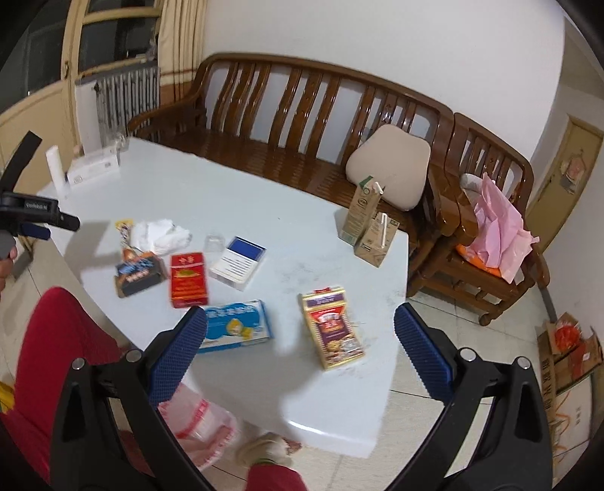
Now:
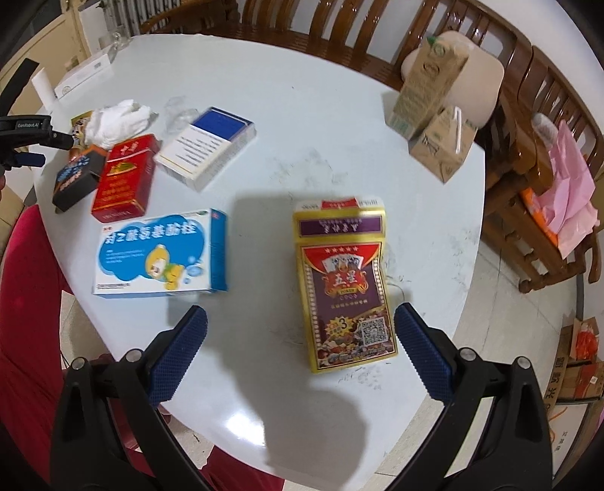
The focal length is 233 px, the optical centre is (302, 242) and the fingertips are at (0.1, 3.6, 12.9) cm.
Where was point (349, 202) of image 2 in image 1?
[326, 289]
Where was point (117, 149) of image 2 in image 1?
[176, 259]
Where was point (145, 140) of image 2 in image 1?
[199, 256]
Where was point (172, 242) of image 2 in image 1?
[242, 317]
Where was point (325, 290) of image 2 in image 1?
[323, 330]
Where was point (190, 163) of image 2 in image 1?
[236, 274]
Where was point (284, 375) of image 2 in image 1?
[310, 375]
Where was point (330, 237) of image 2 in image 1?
[321, 305]
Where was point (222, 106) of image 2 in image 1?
[240, 235]
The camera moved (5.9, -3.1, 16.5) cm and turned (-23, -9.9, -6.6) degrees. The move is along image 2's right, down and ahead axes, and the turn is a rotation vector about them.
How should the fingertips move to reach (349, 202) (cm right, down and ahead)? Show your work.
Same point in image 1: (326, 289)
Lens distortion: too large to triangulate
Depth ≈ 14.7 cm
Right of the camera = (x − centre x) × depth / focal length = (349 − 302) × 14.7 / 233 = 3.0 cm
Down from the camera = (y − centre y) × depth / focal length = (202 − 242) × 14.7 / 233 = -2.5 cm
Offset = (right, down, depth) − fingertips = (3.0, -2.5, 14.7) − (0.1, 3.6, 12.9) = (2.9, -6.1, 1.8) cm
If I closed now, would that point be between the fingertips? no
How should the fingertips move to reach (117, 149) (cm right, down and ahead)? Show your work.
Same point in image 1: (176, 259)
Lens distortion: too large to triangulate
Depth ≈ 17.1 cm
Right of the camera ≈ -19.3 cm
Down from the camera ≈ -9.7 cm
Offset = (right, down, depth) − fingertips = (-19.3, -9.7, 17.1) − (0.1, 3.6, 12.9) = (-19.4, -13.3, 4.2) cm
If I closed now, would that point be between the fingertips? no
